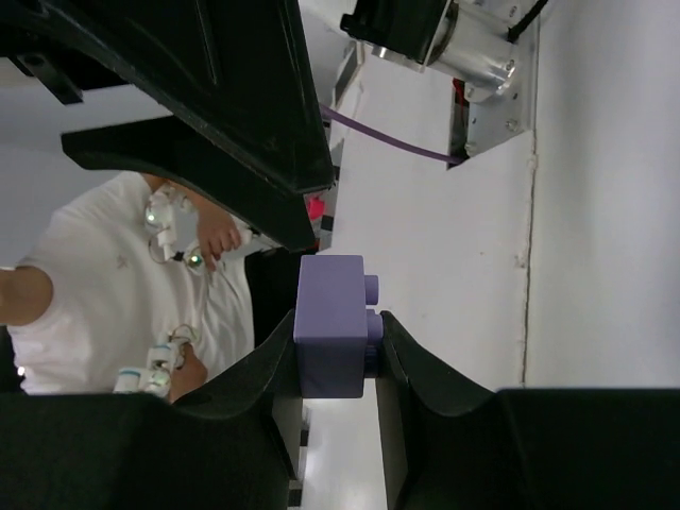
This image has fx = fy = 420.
Give your best guess for how wide the purple lego at (338, 334) is.
Answer:
Around 0.9 inches
How far off is the purple lego at (338, 334) from whoever took this picture?
Answer:
Around 4.2 inches
What's the end-to-end length of the purple lego at (338, 334)?
Answer:
Around 1.7 inches
